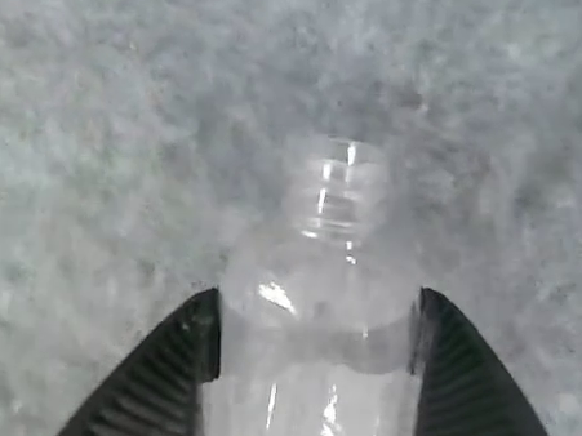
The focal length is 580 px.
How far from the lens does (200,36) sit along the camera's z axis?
12.6cm

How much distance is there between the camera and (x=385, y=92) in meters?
0.127

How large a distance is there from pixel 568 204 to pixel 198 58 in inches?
3.61

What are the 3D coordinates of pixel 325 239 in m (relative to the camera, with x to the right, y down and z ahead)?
(0.008, 0.005, 0.127)

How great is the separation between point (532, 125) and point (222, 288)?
84 mm

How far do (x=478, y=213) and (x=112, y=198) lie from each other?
0.287 ft

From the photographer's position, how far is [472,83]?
125 millimetres

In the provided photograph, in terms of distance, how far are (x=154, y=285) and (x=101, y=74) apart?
0.173 ft

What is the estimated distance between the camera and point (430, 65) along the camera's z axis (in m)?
0.124

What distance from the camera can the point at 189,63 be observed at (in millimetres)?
129

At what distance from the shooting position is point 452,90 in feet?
0.412

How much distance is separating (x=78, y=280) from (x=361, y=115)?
3.25 inches

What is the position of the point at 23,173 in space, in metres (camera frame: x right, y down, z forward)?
(-0.062, -0.010, 0.142)

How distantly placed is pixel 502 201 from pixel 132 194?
8.8 cm

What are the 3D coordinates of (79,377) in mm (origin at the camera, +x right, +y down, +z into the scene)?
(-57, 43, 164)

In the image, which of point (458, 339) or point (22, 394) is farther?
point (22, 394)

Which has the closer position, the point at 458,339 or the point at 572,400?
the point at 458,339

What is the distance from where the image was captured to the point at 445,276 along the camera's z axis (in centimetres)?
14.4

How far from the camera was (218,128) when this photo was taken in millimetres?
133

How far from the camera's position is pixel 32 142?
5.47 inches
